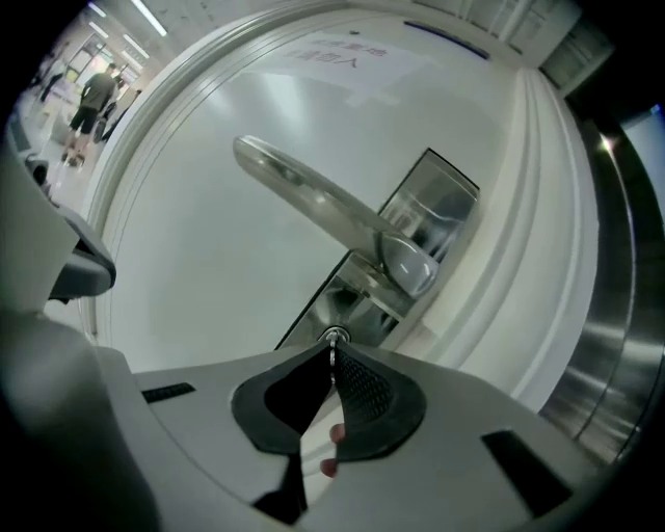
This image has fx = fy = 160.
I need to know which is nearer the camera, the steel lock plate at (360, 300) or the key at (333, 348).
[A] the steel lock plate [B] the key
B

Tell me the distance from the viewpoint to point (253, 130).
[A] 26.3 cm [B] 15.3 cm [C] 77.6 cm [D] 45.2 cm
B

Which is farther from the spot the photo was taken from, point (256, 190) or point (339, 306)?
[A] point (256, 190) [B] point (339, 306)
A

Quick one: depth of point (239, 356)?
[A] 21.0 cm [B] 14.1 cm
B

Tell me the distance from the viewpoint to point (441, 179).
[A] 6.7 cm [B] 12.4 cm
B

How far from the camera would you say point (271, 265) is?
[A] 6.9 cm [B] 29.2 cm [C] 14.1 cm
C

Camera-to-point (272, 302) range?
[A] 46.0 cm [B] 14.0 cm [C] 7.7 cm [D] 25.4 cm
B

